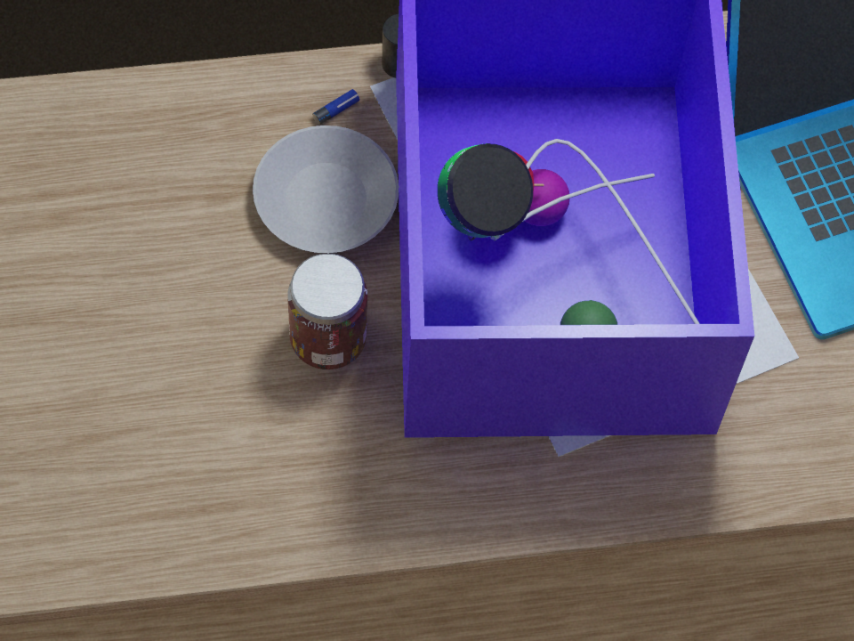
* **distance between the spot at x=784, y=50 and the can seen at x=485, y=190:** 37 cm
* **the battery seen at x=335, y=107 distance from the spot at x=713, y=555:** 107 cm
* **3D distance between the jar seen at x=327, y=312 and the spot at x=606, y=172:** 37 cm
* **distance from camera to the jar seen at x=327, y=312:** 206 cm
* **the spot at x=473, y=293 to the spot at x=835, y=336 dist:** 36 cm
